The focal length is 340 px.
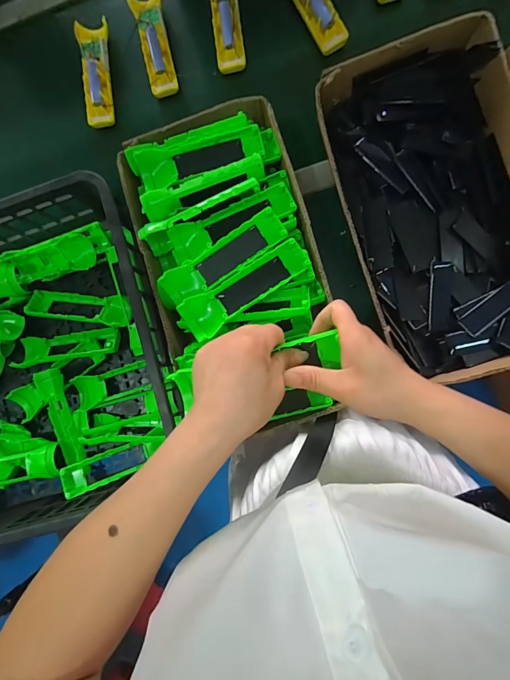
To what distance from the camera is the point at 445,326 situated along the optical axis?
0.445m

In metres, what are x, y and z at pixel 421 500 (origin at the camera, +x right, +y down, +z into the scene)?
(0.119, 0.115, 0.247)

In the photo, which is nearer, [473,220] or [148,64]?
[473,220]

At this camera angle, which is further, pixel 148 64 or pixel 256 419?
pixel 148 64

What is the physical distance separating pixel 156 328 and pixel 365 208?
0.323m

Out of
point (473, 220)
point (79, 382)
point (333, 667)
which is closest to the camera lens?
point (333, 667)

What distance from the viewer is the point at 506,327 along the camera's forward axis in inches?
17.18

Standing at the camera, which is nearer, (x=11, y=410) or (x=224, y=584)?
(x=224, y=584)

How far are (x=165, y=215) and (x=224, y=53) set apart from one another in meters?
0.306

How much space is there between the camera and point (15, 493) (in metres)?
0.559

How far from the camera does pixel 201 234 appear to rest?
17.59 inches

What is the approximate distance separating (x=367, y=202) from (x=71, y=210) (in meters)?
0.410

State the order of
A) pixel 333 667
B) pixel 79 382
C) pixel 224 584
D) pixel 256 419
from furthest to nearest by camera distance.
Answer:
pixel 79 382
pixel 256 419
pixel 224 584
pixel 333 667

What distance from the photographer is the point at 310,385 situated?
0.966ft

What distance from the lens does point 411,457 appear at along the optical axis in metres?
0.358

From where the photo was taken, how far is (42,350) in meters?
0.548

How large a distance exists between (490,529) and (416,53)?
1.788 ft

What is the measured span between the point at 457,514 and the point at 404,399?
8.5 cm

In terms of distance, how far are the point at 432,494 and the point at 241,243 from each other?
1.100 ft

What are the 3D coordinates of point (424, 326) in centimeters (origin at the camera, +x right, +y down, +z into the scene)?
(22.3, -1.8, 45.3)

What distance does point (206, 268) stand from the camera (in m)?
0.435

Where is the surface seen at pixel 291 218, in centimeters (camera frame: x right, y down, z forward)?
(4.8, -15.8, 44.5)

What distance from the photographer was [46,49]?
0.727 metres
